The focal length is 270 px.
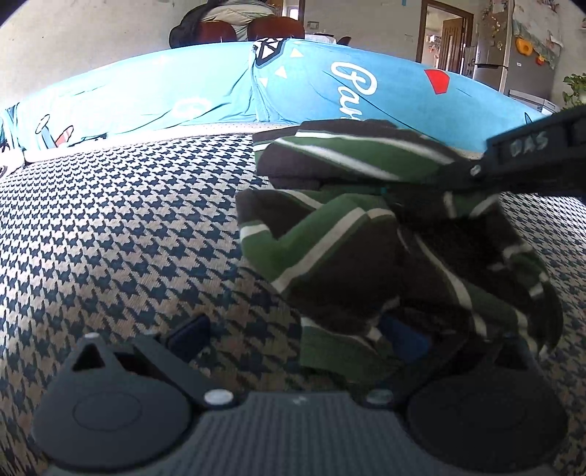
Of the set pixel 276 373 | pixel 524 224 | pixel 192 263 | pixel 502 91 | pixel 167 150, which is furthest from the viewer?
pixel 502 91

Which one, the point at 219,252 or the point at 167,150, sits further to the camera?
the point at 167,150

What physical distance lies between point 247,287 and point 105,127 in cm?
49.9

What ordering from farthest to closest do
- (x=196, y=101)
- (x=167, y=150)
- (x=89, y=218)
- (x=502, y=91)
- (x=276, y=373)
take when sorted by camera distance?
(x=502, y=91) > (x=196, y=101) > (x=167, y=150) > (x=89, y=218) > (x=276, y=373)

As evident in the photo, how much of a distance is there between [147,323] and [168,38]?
1.885 metres

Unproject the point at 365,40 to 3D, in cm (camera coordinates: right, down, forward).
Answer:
(94.3, -299.7, 291.1)

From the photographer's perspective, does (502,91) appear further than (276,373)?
Yes

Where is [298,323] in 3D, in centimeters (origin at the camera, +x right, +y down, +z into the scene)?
(0.0, 4.0, 15.2)

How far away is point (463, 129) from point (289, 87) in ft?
1.130

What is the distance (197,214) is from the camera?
0.233m

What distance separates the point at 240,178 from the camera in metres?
0.283

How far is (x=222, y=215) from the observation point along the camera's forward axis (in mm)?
234

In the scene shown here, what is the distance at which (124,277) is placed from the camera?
0.169m

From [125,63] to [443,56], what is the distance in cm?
492.4

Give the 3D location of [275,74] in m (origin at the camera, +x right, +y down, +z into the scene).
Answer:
(-0.039, -0.302, 0.390)

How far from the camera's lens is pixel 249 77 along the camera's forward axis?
0.387 m

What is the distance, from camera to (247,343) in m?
0.140

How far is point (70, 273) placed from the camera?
16.4 cm

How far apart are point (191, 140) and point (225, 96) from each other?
102mm

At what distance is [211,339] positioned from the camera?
0.457ft

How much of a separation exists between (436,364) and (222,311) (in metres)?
0.121

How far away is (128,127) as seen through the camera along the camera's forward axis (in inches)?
16.00

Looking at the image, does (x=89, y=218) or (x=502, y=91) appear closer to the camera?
(x=89, y=218)
